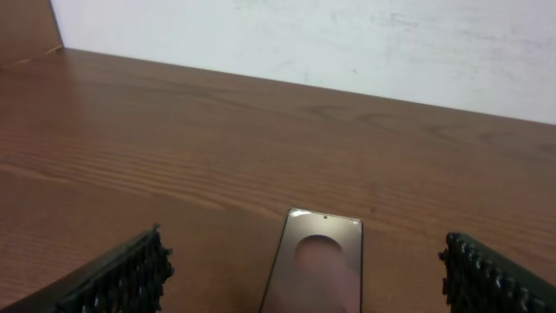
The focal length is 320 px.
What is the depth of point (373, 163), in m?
0.42
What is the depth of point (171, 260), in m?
0.27
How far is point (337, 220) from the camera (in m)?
0.33
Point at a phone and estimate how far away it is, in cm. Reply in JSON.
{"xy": [314, 285], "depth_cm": 26.5}
